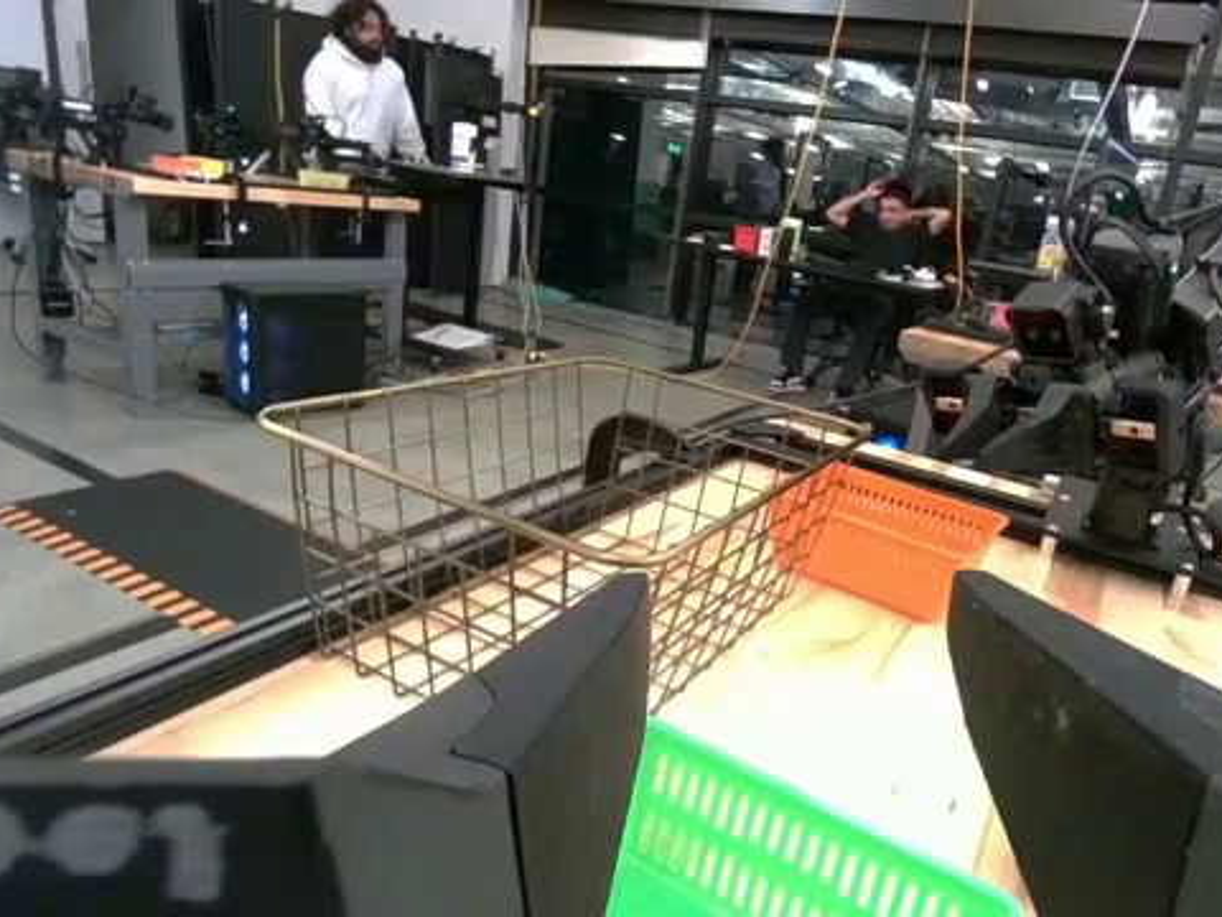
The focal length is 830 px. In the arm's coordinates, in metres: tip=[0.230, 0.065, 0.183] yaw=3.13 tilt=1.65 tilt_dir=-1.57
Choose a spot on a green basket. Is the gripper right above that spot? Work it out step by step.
Green basket: pixel (737, 849)
Where the gripper would land: below the image
Offset right in the image ≈ 0.019 m
Offset up in the image ≈ 0.144 m
Image right, in the arm's axes = (cos(yaw), sin(yaw)) = (cos(3.13), sin(3.13)) = (-1.000, 0.012)
Image up, in the arm's axes = (-sin(yaw), cos(yaw)) = (-0.012, -1.000)
Move = offset right × image right + offset up × image up = 0.019 × (-1.000, 0.012) + 0.144 × (-0.012, -1.000) = (-0.021, -0.144) m
New position = tip + move = (0.230, 0.065) + (-0.021, -0.144) = (0.209, -0.079) m
Length of the move = √((-0.021)² + (-0.144)²) = 0.146 m
Lined up (within 0.02 m)? 0.146 ≥ 0.02, so no
